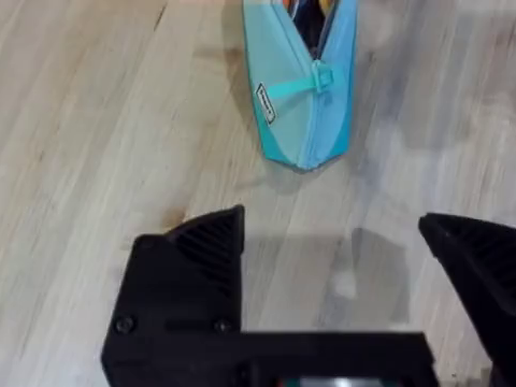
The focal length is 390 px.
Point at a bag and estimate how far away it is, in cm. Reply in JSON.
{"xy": [302, 85], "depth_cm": 27.8}
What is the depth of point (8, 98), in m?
0.384
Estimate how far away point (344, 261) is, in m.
0.345
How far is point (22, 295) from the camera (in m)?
0.344
